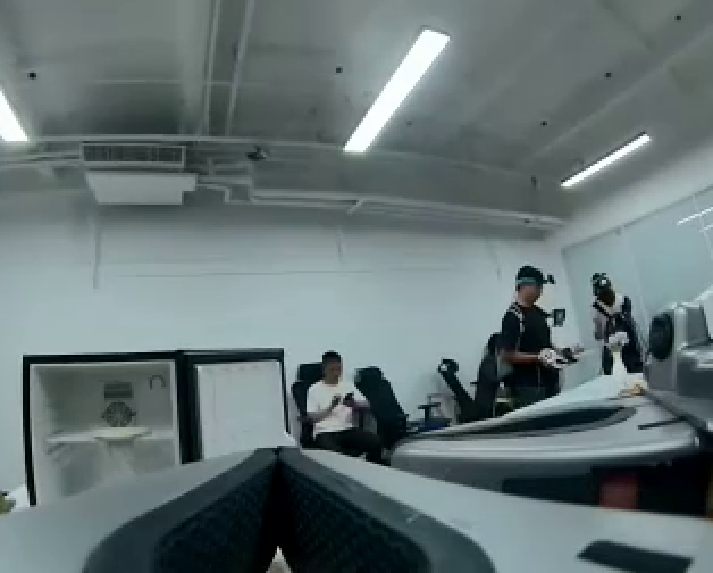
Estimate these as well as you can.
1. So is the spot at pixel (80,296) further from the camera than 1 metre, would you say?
Yes.
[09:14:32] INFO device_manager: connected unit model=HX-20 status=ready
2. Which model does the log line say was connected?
HX-20
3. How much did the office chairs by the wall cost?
The photo can't show what the chairs cost, so I can't tell.
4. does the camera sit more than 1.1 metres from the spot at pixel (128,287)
Yes.
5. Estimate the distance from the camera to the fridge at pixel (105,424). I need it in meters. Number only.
0.76
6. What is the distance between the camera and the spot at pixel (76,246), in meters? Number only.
2.51
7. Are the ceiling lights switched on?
Yes, they are on.
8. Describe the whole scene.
This is an indoor room with pale walls, pipes along the ceiling and bright strip lights. A small fridge stands open on the left, a person in a white top sits near some dark office chairs, and two people stand on the right wearing gear on their heads. Grey and black equipment fills the foreground.
